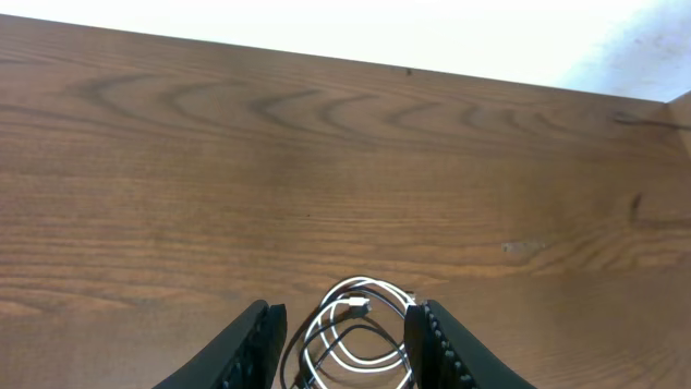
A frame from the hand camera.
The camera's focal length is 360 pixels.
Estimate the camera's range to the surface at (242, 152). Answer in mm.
Its depth is about 454 millimetres.
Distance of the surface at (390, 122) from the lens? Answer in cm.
That's 54.0 centimetres.
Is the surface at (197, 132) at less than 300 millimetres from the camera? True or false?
false
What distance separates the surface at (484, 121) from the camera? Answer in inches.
About 23.6 inches from the camera.
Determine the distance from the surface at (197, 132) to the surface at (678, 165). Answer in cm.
Close to 91.4 centimetres.
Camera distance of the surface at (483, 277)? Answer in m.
Depth: 0.491 metres.
